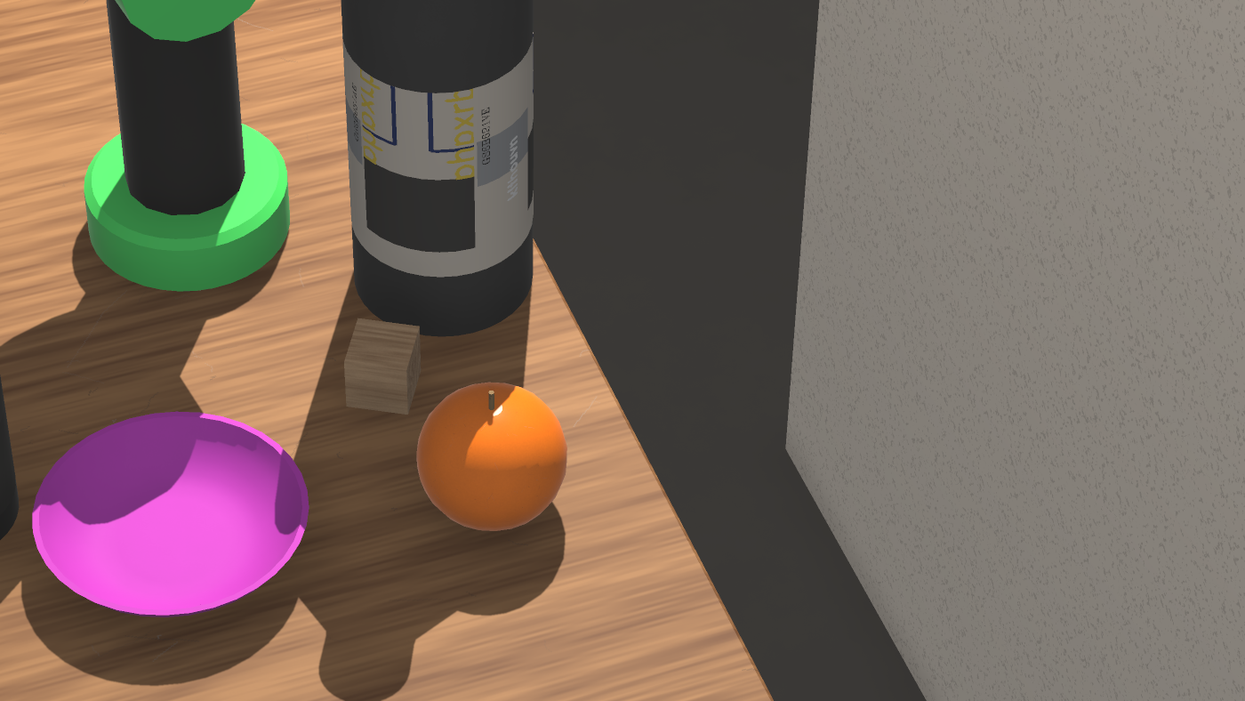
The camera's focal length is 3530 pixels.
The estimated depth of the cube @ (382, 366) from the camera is 1.65 meters.
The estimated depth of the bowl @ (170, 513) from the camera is 1.61 meters.
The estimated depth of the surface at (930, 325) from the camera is 2.22 meters.
